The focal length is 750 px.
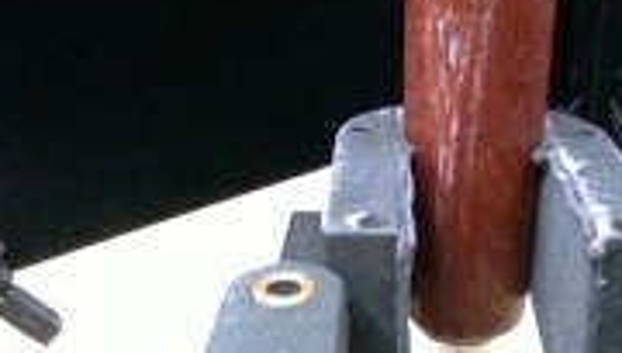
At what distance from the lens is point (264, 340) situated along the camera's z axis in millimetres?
64

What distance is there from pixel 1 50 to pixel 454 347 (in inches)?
45.28

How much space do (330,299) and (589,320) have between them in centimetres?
2.6

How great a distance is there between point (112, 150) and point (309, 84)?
36.1cm

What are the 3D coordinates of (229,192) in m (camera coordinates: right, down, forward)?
(-0.144, 0.026, 1.413)

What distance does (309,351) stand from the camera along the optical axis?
6.3cm

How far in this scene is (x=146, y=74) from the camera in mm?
1242

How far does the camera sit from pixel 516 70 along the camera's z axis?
8.2 centimetres

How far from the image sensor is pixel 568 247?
0.079 meters

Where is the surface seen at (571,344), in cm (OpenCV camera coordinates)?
(2.8, 1.8, 7.8)

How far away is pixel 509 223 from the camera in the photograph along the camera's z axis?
9.0 centimetres

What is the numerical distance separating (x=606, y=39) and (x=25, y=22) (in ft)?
3.647

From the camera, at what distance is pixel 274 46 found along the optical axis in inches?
51.86

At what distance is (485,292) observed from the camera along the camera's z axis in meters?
0.093

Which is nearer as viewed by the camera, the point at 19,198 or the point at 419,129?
the point at 419,129

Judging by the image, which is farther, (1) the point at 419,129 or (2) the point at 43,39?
(2) the point at 43,39

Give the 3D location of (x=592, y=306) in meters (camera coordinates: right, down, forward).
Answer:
(0.028, 0.013, 0.073)

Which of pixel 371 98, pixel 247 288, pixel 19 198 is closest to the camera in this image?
pixel 247 288

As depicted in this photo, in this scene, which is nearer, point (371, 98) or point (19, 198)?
point (19, 198)

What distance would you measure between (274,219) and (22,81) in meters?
0.700

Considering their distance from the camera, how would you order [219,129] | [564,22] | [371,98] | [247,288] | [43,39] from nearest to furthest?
[247,288]
[43,39]
[219,129]
[371,98]
[564,22]

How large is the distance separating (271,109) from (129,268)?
808 mm

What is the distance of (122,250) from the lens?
0.604 m
